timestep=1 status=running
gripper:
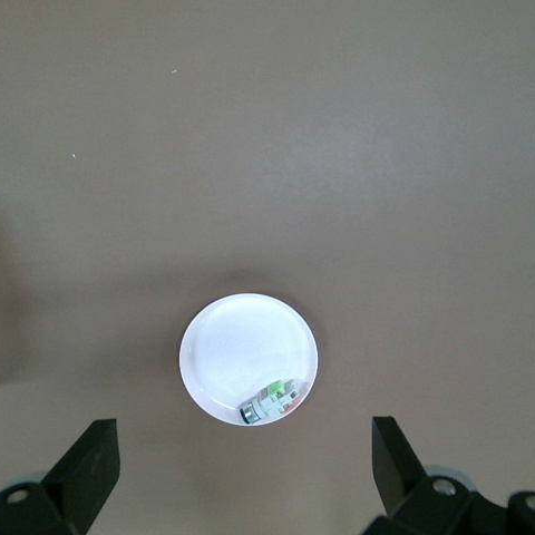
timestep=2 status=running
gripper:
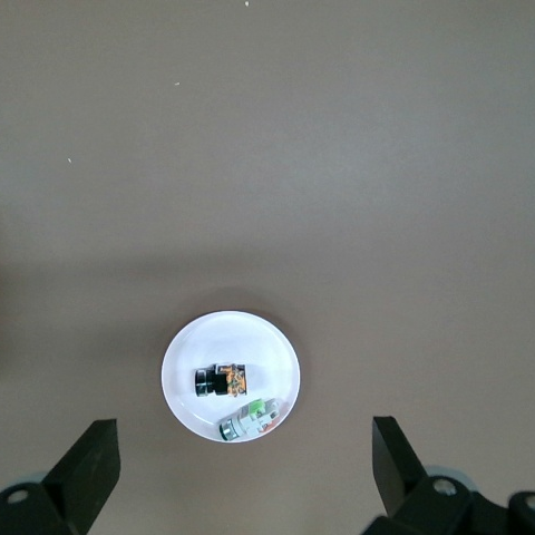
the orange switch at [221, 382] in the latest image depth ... 56 centimetres
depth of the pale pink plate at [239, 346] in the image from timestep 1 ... 58 centimetres
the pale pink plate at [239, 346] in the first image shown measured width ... 19 centimetres
